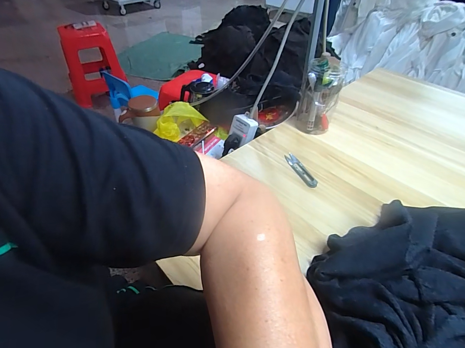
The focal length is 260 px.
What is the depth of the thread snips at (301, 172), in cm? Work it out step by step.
Edges: (286, 155), (315, 187)
Real size ≈ 9.0 cm
Apparent size = sqrt((315 - 286)^2 + (187 - 155)^2) = 43 px
Distance = focal length * real size / apparent size = 260 * 9.0 / 43 = 54.4 cm
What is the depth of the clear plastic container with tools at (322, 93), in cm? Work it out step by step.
Edges: (331, 56), (310, 134)
Real size ≈ 19.2 cm
Apparent size = sqrt((331 - 310)^2 + (134 - 56)^2) = 81 px
Distance = focal length * real size / apparent size = 260 * 19.2 / 81 = 61.6 cm
